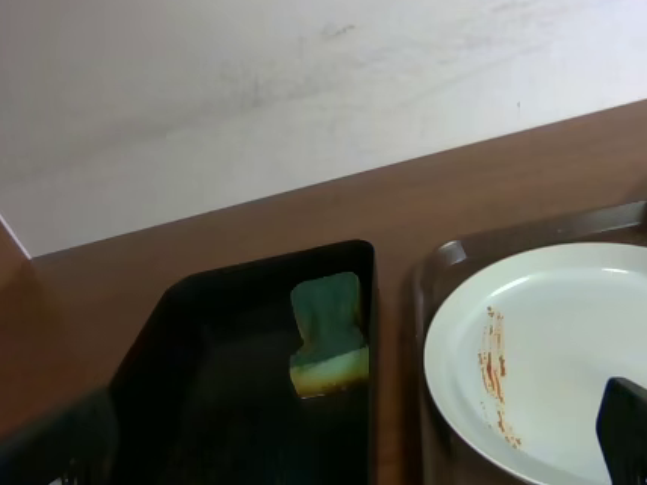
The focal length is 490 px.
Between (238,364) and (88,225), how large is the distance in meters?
0.44

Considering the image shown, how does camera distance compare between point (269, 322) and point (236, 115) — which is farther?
point (236, 115)

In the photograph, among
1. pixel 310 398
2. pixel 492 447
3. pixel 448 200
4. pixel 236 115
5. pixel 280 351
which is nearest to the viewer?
pixel 492 447

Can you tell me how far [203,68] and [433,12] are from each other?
0.27 metres

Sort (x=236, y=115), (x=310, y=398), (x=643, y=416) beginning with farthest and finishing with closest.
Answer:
(x=236, y=115)
(x=310, y=398)
(x=643, y=416)

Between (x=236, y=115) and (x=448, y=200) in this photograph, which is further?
(x=236, y=115)

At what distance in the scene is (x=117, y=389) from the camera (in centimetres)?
33.8

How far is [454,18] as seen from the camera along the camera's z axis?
52.6cm

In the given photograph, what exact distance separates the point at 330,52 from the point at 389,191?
0.17 meters

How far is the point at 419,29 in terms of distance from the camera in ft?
1.75

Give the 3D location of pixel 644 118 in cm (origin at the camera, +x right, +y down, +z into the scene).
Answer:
(35.3, -13.6, 50.9)

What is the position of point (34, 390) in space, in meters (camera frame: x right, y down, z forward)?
(-0.253, 0.130, 0.450)

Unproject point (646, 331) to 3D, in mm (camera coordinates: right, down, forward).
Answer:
(195, 54, 281)

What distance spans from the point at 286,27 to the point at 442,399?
0.44 m

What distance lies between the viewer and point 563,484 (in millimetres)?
223

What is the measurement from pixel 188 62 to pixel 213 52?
34mm

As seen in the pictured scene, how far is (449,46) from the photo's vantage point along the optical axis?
1.773ft

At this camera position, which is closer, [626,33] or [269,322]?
[269,322]

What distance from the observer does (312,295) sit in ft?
1.23

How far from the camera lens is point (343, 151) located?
2.034ft

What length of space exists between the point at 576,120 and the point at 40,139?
0.66m

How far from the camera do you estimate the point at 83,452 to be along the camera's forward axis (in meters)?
0.09

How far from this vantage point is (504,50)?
53.8cm
